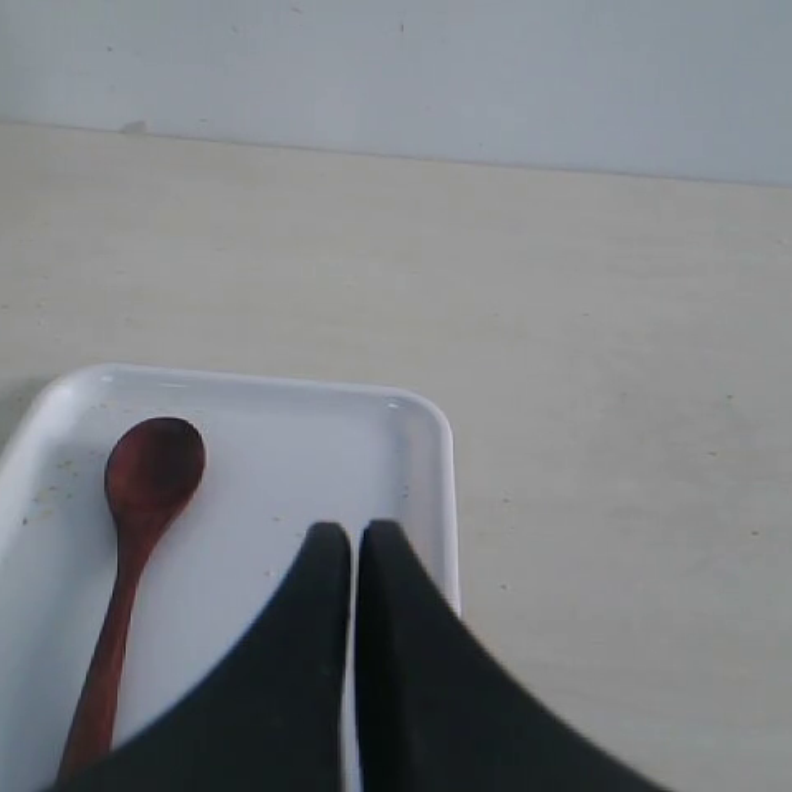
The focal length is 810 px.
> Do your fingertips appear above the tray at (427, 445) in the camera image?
No.
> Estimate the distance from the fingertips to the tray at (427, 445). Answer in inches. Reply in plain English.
Straight-line range from the fingertips to the tray at (427, 445): 11.3 in.
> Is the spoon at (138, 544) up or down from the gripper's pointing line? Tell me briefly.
Go down.
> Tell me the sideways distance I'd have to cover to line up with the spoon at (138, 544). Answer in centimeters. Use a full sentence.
The lateral offset of the spoon at (138, 544) from the gripper fingertips is 8.9 cm to the left.
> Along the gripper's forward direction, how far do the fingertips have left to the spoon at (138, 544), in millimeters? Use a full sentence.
Projected onto the approach axis, the distance from the fingertips to the spoon at (138, 544) comes to 182 mm.
